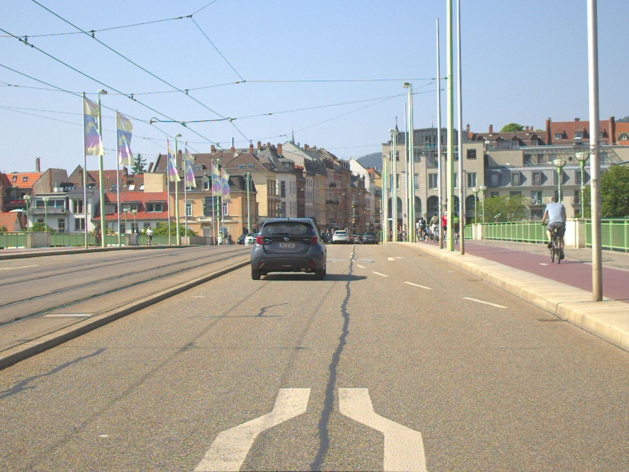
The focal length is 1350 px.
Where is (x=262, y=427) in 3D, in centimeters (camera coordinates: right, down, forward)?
(-38, 138, 978)

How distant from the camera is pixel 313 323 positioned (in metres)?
19.0

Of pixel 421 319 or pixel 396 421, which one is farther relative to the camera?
pixel 421 319

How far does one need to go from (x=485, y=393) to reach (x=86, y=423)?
12.0 feet

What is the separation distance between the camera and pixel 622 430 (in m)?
9.73

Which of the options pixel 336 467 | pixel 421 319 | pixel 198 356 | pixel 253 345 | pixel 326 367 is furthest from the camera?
pixel 421 319

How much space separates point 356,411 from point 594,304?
1029 cm

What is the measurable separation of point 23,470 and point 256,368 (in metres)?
5.40

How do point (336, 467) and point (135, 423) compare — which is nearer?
point (336, 467)

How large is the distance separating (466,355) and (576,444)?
5620 mm

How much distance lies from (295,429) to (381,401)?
1664 mm

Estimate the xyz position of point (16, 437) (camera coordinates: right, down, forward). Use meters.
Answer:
(-2.05, 1.38, 9.23)

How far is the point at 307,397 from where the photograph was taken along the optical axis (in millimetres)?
11366

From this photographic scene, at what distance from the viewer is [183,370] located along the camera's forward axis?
526 inches

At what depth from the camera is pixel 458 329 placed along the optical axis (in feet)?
59.8

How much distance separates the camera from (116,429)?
9655mm

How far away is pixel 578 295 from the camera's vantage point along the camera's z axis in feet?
73.1

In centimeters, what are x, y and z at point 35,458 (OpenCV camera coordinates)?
(-177, 140, 850)

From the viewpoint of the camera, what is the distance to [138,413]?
34.5ft

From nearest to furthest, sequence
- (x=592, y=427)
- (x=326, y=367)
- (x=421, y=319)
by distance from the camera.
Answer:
(x=592, y=427) < (x=326, y=367) < (x=421, y=319)

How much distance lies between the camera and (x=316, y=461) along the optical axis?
843cm

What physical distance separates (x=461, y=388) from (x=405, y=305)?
10.8 metres

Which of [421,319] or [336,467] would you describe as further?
[421,319]
